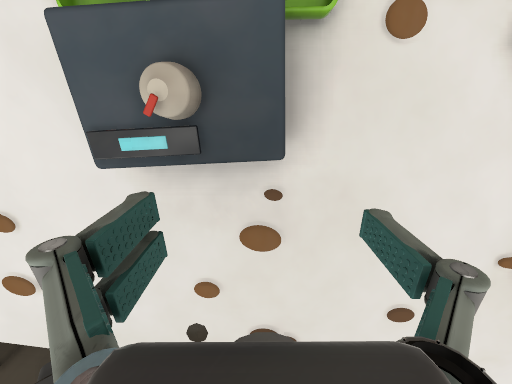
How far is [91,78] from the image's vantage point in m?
0.126

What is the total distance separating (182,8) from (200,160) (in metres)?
0.081

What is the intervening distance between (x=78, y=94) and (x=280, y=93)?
120mm

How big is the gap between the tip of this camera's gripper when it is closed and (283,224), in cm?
9.2

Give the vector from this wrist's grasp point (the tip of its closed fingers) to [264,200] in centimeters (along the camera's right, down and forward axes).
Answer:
(0.5, -1.1, 7.8)

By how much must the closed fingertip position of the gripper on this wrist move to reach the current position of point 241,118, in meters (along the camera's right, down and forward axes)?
(-0.012, -0.064, 0.002)

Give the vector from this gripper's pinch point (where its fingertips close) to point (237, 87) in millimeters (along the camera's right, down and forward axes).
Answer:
(-14, -80, -5)

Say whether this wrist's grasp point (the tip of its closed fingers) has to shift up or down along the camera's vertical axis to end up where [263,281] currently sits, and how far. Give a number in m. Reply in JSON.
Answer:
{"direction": "down", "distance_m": 0.083}

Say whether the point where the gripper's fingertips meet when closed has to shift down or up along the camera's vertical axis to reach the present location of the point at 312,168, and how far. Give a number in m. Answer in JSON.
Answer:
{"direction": "up", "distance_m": 0.041}

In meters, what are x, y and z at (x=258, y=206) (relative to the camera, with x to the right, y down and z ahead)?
(0.002, 0.014, 0.212)

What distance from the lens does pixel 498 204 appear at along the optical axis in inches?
8.21

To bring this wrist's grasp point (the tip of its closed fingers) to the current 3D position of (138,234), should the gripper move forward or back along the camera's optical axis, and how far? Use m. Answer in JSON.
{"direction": "back", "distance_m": 0.024}

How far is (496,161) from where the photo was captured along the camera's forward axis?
7.59 inches

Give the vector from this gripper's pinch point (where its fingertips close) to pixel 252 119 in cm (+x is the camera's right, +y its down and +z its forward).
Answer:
(-0.5, -6.4, 0.2)

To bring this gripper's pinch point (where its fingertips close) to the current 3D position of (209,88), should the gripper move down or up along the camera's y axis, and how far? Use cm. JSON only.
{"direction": "up", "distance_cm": 8.0}

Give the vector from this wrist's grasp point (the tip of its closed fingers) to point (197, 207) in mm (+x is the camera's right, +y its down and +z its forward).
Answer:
(-60, -4, 81)

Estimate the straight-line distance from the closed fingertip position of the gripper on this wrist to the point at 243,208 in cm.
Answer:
8.3

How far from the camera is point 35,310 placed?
0.881 feet

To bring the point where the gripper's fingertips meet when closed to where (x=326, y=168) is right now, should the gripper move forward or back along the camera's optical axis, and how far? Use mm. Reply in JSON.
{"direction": "forward", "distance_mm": 65}
